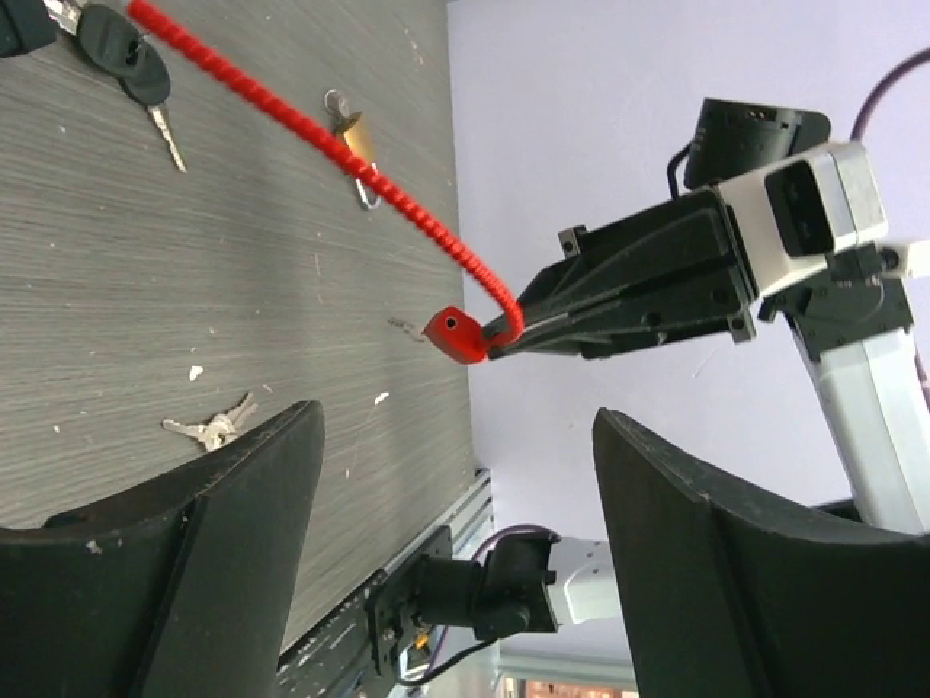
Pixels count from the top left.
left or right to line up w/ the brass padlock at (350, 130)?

My answer: left.

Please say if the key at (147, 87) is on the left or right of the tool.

Left.

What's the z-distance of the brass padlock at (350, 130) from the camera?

Looks like 47.7 cm.

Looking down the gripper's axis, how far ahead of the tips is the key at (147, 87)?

It's 20.3 cm.

